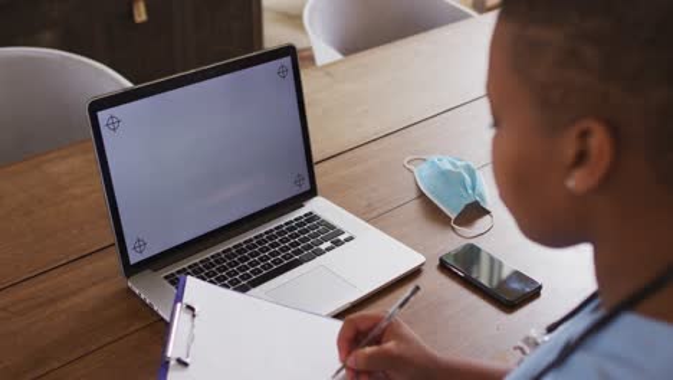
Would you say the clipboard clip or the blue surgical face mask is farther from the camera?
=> blue surgical face mask
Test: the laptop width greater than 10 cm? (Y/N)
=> Y.
